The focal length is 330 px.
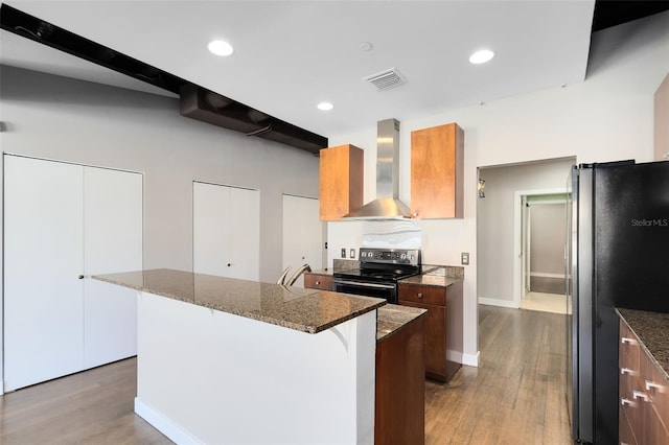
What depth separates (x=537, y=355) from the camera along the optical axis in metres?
3.44

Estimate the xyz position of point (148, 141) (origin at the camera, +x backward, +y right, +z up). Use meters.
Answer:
(-3.65, -2.07, 0.91)

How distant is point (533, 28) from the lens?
194cm

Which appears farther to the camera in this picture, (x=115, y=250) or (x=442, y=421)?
(x=115, y=250)

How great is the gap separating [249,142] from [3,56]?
8.63 feet

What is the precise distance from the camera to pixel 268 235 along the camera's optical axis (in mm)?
5102

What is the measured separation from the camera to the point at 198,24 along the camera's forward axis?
1884 millimetres

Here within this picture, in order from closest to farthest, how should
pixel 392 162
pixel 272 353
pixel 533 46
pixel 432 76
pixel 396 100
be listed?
pixel 272 353
pixel 533 46
pixel 432 76
pixel 396 100
pixel 392 162

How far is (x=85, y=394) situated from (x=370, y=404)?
2743 millimetres

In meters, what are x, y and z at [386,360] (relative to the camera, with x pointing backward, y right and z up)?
(-1.42, 0.23, -0.60)

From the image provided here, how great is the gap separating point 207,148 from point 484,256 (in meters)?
4.81

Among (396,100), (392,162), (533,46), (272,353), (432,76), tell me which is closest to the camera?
(272,353)

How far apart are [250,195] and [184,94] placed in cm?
172

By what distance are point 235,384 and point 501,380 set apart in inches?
93.3

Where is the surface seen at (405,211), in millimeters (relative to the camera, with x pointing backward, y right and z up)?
(-3416, 738, 115)

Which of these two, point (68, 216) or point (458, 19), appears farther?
point (68, 216)

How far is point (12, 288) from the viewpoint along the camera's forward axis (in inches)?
109

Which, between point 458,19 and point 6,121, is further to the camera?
point 6,121

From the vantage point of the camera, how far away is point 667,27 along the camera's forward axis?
7.78ft

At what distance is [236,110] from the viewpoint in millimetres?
3770

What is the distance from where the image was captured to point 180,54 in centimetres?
219

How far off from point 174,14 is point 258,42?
49 cm

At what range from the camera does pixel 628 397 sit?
5.47 feet
